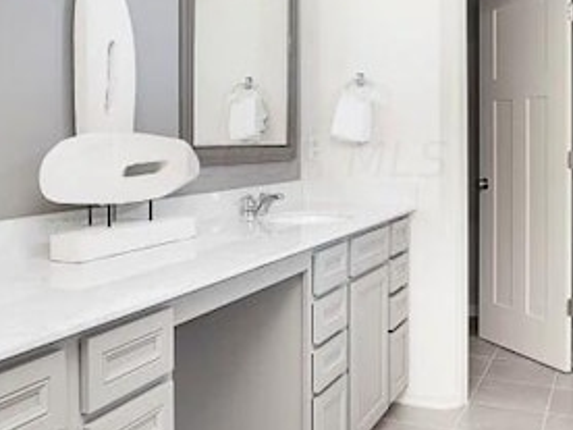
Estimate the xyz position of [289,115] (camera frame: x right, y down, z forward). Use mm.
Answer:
(17, -458, 3057)

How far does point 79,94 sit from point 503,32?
2.56 metres

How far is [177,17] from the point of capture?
230 centimetres

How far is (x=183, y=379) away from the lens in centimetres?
231

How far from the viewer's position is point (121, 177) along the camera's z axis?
5.96 ft

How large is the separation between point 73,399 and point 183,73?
4.47 ft

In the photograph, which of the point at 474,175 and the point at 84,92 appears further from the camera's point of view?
the point at 474,175

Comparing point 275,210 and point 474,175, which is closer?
point 275,210

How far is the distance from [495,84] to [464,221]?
3.59 ft

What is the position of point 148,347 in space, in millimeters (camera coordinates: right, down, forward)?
(-278, 265, 1419)

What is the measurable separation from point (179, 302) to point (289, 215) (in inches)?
52.2

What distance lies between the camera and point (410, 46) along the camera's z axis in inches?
116

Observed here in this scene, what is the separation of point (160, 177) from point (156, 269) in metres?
0.37

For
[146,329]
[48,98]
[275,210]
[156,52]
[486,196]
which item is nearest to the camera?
[146,329]

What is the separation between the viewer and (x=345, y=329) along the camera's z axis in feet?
7.71

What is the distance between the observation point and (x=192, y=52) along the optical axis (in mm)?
2362

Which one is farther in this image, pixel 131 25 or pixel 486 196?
pixel 486 196

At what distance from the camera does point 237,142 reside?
2.68 m

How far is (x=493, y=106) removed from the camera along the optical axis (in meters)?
3.74

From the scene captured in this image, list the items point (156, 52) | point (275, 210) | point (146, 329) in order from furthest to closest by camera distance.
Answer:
point (275, 210), point (156, 52), point (146, 329)

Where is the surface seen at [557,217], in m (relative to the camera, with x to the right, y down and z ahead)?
(1.34, 0.01, 3.30)

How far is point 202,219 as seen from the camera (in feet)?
8.14

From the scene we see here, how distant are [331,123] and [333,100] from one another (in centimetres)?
11
